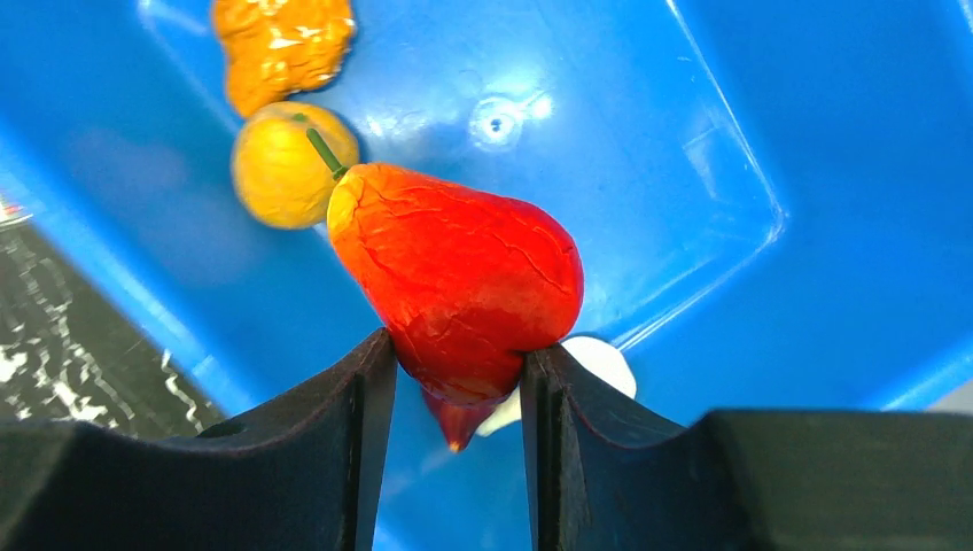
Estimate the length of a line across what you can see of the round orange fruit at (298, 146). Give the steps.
Physical size: about 6.3 cm
Opposite edges: (257, 219), (321, 107)
Apparent size = sqrt((321 - 257)^2 + (219 - 107)^2) = 129 px
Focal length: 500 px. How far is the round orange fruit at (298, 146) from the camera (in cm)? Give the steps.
Depth = focal length * physical size / apparent size = 500 * 6.3 / 129 = 24.4 cm
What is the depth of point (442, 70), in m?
0.271
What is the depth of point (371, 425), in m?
0.103
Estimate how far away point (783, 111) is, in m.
0.264
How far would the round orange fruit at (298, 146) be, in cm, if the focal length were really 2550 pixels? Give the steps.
Depth = focal length * physical size / apparent size = 2550 * 6.3 / 129 = 124.5 cm
